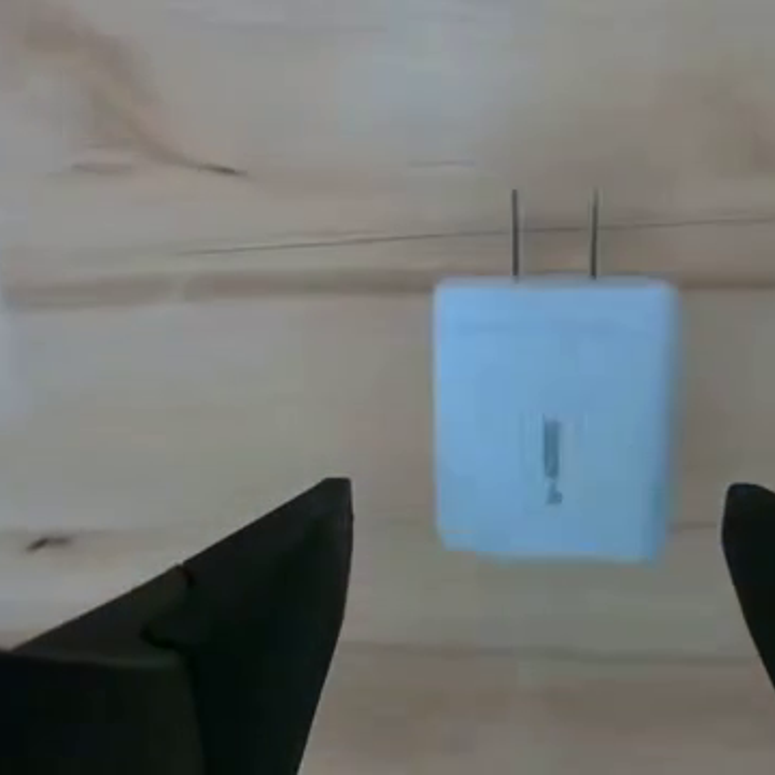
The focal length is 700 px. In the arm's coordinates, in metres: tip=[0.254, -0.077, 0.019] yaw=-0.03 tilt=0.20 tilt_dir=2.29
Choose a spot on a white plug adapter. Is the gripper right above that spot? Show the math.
White plug adapter: at (556, 416)
Where the gripper would land: (545, 497)
Offset right in the image ≈ 0.002 m
Offset up in the image ≈ 0.013 m
Image right, in the arm's axes = (cos(yaw), sin(yaw)) = (cos(-0.03), sin(-0.03)) = (1.000, -0.030)
Image up, in the arm's axes = (-sin(yaw), cos(yaw)) = (0.030, 1.000)
Move = offset right × image right + offset up × image up = 0.002 × (1.000, -0.030) + 0.013 × (0.030, 1.000) = (0.002, 0.013) m
Target = tip + move = (0.254, -0.077) + (0.002, 0.013) = (0.256, -0.064) m
Distance to move = √(0.002² + 0.013²) = 0.013 m
Lined up (within 0.02 m)? 0.013 < 0.02, so yes
